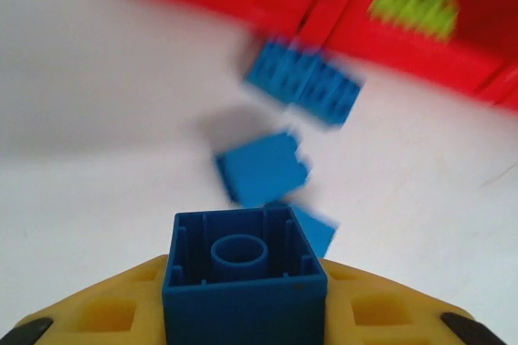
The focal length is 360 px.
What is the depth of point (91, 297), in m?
0.070
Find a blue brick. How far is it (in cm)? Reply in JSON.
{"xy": [244, 287], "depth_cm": 6.7}
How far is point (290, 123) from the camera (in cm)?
22.3
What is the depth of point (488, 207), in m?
0.258
